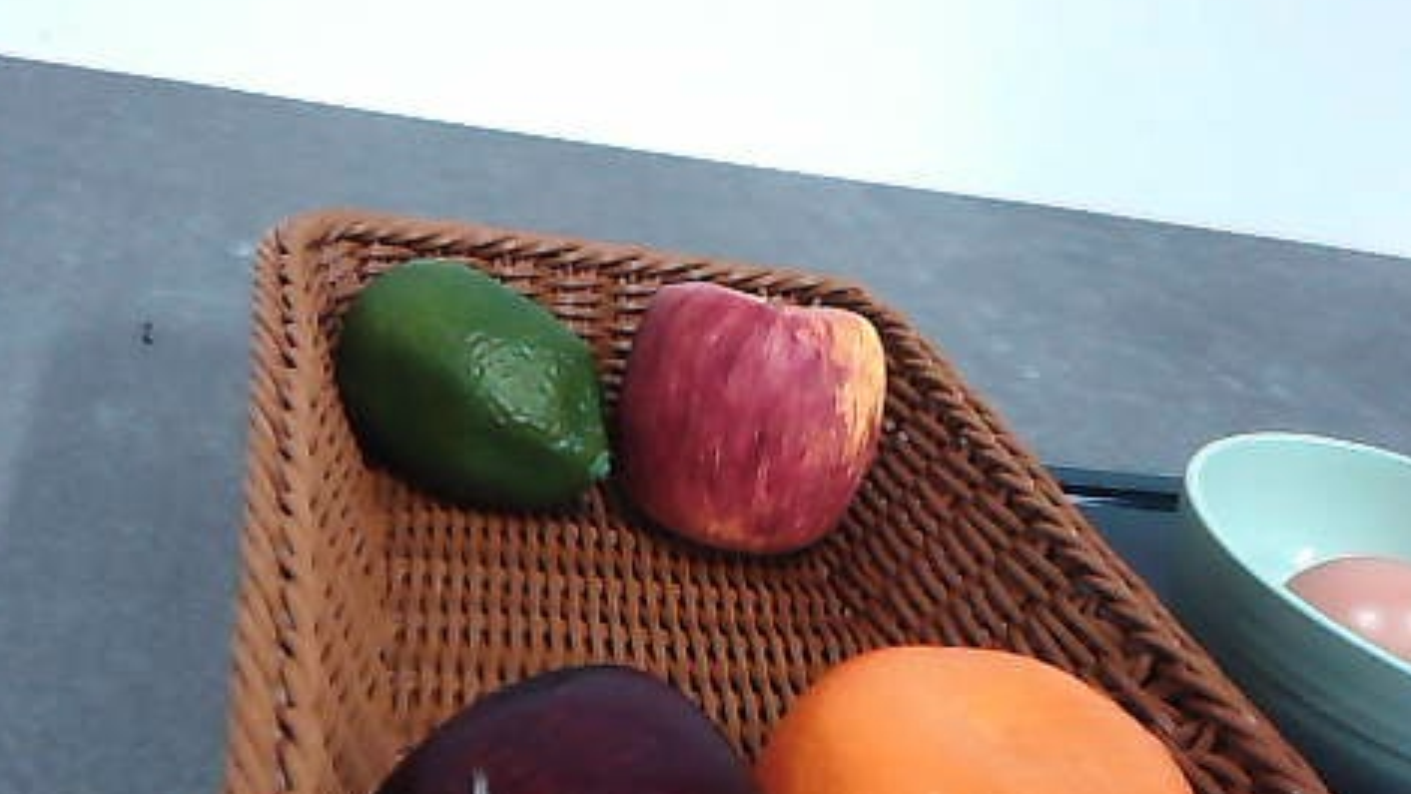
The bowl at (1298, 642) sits 32 cm from the camera.
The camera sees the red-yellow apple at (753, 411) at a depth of 34 cm.
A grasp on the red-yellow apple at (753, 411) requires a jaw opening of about 7 cm.
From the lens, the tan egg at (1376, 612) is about 39 cm away.
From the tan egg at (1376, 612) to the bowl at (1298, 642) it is 9 cm.
